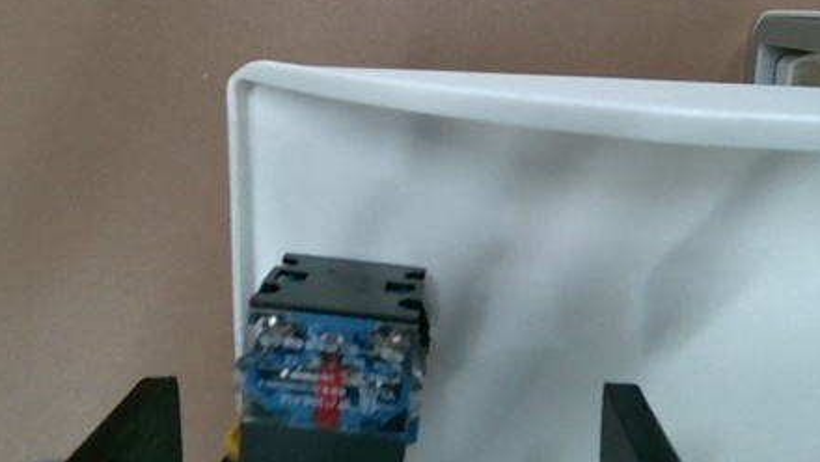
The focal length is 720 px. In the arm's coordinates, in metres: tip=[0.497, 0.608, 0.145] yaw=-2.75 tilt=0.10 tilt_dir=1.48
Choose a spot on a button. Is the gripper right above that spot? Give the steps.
Button: at (334, 373)
Going straight down, the gripper lands at: (397, 401)
Offset right in the picture ≈ -0.010 m
Offset up in the picture ≈ 0.018 m
Picture right, in the arm's axes = (cos(yaw), sin(yaw)) = (cos(-2.75), sin(-2.75)) = (-0.924, -0.382)
Picture up, in the arm's axes = (-sin(yaw), cos(yaw)) = (0.382, -0.924)
Move = offset right · picture right + offset up · picture up = -0.010 · (-0.924, -0.382) + 0.018 · (0.382, -0.924) = (0.016, -0.013) m
Goal = tip + move = (0.497, 0.608) + (0.016, -0.013) = (0.513, 0.595) m
Distance to move = √(0.016² + (-0.013)²) = 0.021 m
Lined up (within 0.02 m)? 0.021 ≥ 0.02, so no
